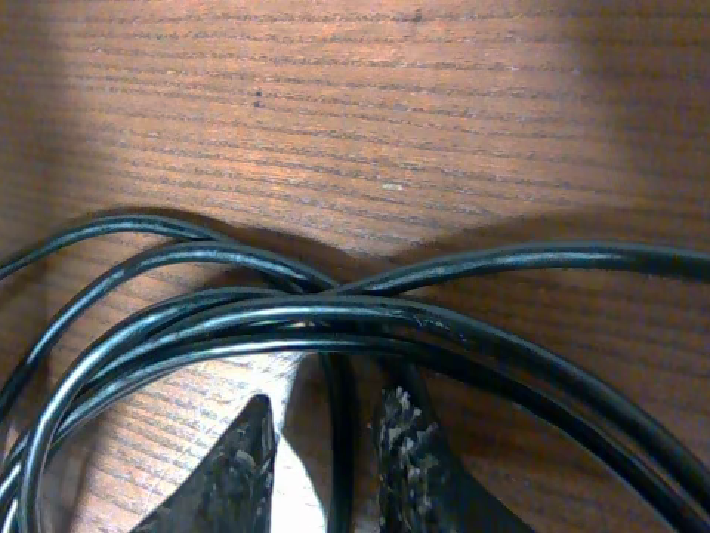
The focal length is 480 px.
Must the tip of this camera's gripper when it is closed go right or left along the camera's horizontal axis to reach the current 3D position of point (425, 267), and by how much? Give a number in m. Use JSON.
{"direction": "right", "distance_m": 0.021}

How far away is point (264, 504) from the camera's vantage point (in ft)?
0.277

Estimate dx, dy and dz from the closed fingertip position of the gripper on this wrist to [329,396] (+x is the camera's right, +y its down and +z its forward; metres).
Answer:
(0.002, -0.008, 0.004)

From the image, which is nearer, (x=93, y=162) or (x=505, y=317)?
(x=505, y=317)

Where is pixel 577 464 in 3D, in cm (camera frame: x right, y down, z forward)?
(3.9, 3.5, 8.8)

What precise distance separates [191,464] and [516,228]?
0.287ft

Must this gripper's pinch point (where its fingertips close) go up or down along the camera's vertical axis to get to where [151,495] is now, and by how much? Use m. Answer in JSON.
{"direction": "down", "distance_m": 0.020}

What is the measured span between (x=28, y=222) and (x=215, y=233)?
60 mm

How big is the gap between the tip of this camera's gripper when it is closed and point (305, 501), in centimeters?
1.6

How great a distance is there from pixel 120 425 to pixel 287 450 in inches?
1.74

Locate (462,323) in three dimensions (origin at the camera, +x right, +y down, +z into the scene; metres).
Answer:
(0.019, 0.010, 0.086)

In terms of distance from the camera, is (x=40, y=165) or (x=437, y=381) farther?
(x=40, y=165)

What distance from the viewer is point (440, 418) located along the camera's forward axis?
0.095 metres

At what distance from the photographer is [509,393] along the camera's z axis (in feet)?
0.285

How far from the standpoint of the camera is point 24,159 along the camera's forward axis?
0.125 meters

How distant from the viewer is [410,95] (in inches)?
3.90

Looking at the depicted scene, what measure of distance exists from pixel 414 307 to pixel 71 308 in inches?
3.38

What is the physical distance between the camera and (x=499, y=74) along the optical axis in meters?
0.095

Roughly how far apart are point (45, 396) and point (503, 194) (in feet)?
0.400

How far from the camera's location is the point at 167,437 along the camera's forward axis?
109 millimetres

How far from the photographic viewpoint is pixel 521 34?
0.309 feet

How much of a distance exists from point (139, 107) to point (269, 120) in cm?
3.7

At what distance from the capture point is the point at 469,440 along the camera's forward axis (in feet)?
0.305

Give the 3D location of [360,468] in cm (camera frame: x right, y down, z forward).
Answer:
(0.1, 4.1, 9.8)
